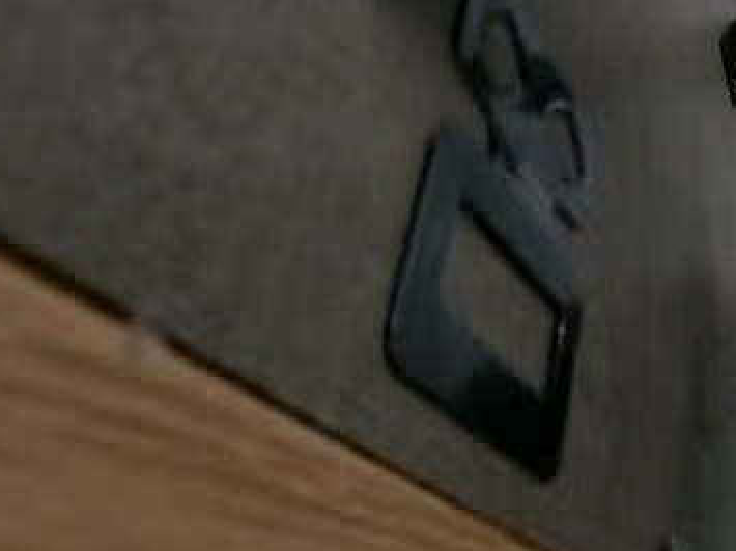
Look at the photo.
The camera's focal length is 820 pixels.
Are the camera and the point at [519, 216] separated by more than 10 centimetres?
no
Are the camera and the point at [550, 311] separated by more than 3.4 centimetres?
yes
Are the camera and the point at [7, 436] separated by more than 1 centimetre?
yes
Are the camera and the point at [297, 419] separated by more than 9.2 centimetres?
no
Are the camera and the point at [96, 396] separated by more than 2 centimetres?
yes
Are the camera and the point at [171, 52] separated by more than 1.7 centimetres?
yes
